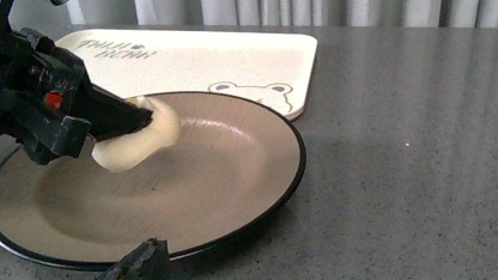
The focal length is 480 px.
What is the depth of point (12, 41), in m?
0.26
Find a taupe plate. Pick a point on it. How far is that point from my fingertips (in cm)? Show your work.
Where the fingertips would meet: pixel (351, 254), depth: about 10.0 cm
Taupe plate: pixel (72, 213), depth: about 33.1 cm
Forward = object depth - fingertip depth = 33.1 - 10.0 = 23.1 cm
Right of the fingertips: about -17.7 cm
Down from the fingertips: about 2.4 cm
Straight-line distance = sqrt(forward^2 + right^2 + down^2) = sqrt(23.1^2 + (-17.7)^2 + 2.4^2) = 29.2 cm
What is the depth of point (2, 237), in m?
0.28
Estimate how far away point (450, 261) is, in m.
0.32
